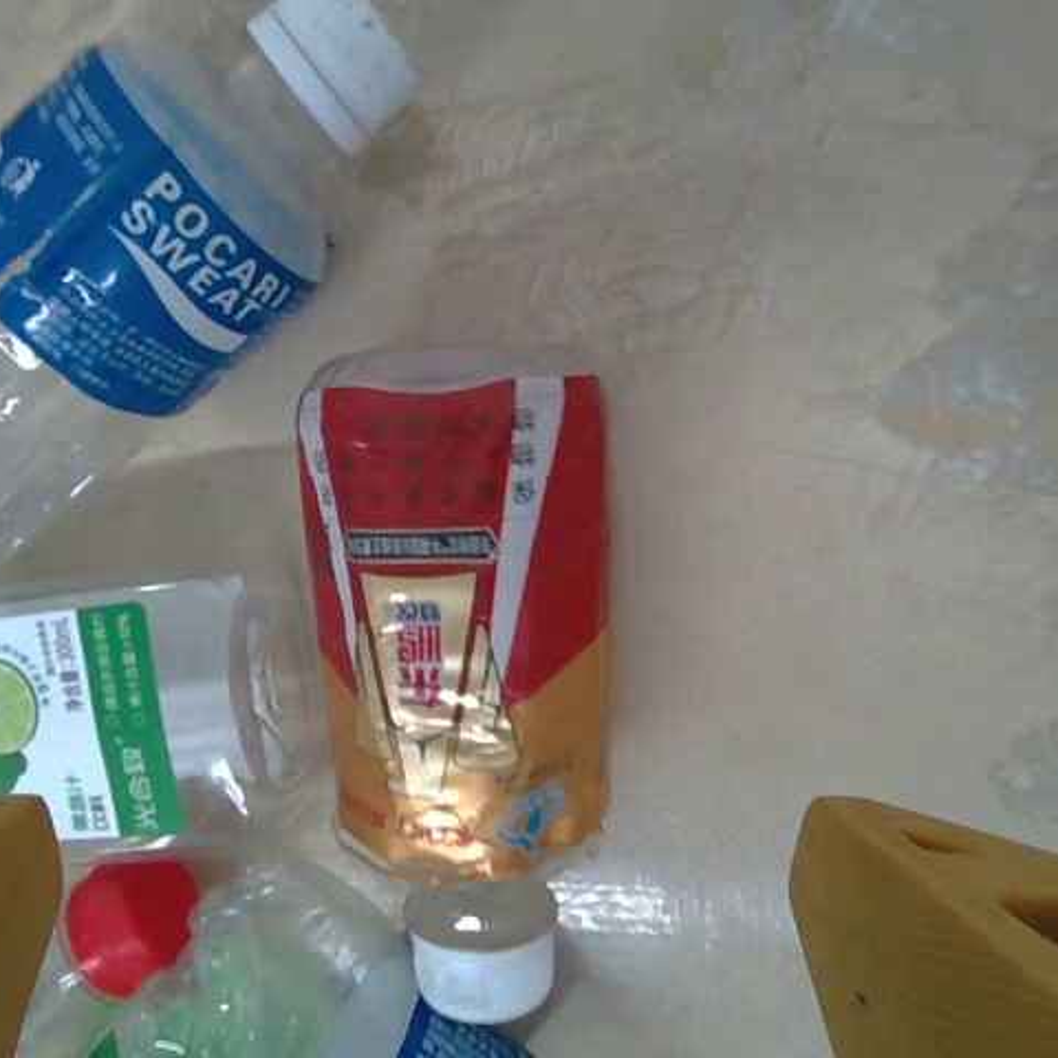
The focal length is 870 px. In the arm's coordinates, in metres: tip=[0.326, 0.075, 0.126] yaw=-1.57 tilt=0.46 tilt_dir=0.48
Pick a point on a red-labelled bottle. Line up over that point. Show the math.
Red-labelled bottle: pixel (452, 618)
Where the gripper would land: (501, 701)
Error right in the picture ≈ -0.008 m
Error up in the picture ≈ 0.015 m
Picture right, in the arm's axes = (cos(yaw), sin(yaw)) = (cos(-1.57), sin(-1.57)) = (0.001, -1.000)
Picture up, in the arm's axes = (-sin(yaw), cos(yaw)) = (1.000, 0.001)
Move = error right × picture right + error up × picture up = -0.008 × (0.001, -1.000) + 0.015 × (1.000, 0.001) = (0.015, 0.008) m
Goal = tip + move = (0.326, 0.075) + (0.015, 0.008) = (0.341, 0.083) m
Length of the move = √(0.015² + 0.008²) = 0.017 m
Lined up to begin with (within 0.02 m)? 0.017 < 0.02, so yes
